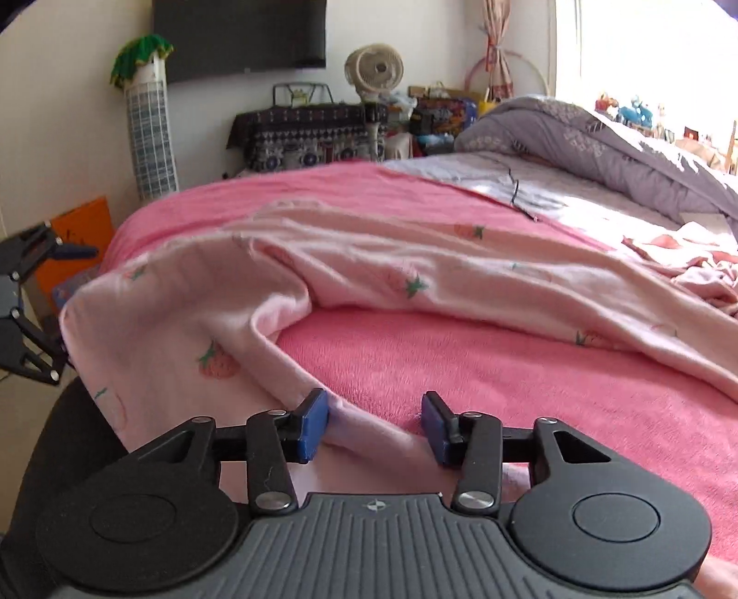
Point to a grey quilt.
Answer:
[599, 138]

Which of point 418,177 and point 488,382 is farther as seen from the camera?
point 418,177

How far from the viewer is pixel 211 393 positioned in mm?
163

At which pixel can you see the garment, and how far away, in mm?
(369, 257), 262 mm

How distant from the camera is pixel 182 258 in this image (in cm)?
22.2

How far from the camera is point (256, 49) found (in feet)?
3.873

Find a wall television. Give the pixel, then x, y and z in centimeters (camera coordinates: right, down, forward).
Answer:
(240,36), at (-62.4, -128.7, 109.1)

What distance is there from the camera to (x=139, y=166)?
99.2 cm

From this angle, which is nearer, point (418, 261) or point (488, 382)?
point (488, 382)

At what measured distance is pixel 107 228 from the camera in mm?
1076

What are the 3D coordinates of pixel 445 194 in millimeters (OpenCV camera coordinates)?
(119, -212, 564)

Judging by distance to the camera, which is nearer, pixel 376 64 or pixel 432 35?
pixel 376 64

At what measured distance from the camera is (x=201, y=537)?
4.3 cm

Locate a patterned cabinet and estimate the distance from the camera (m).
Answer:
(304,138), 1.432 m

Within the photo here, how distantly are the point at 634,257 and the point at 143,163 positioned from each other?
58.53 inches

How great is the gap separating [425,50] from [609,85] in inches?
65.27

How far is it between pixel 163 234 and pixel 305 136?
1292 millimetres

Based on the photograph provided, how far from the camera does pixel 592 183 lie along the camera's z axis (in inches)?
32.33

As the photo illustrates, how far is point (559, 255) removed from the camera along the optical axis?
12.79 inches

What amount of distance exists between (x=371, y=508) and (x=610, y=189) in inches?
42.79

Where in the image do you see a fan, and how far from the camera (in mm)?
[373, 69], 1306 mm

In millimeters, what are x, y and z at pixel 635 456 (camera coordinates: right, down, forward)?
(154, 83, 149)
